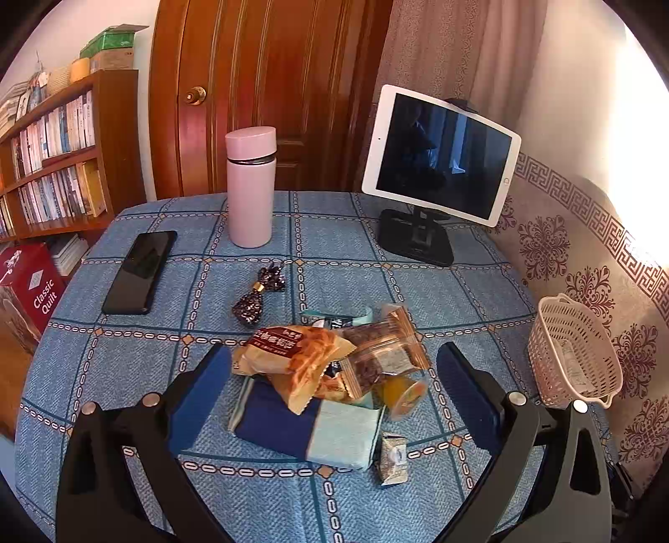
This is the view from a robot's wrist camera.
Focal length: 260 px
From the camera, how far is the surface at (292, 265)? 339 mm
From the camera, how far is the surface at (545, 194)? 342 mm
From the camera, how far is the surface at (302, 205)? 467 mm
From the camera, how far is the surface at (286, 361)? 171 mm
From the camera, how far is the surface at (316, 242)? 387 mm
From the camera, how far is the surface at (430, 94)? 460 mm
